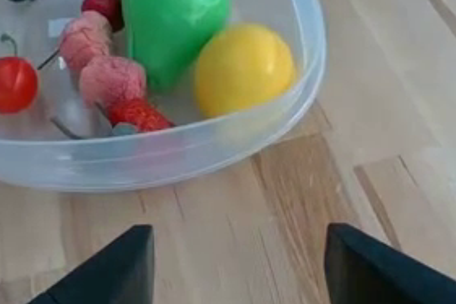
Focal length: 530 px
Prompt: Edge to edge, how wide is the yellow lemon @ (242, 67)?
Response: 4.3 cm.

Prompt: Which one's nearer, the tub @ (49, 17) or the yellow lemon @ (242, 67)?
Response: The yellow lemon.

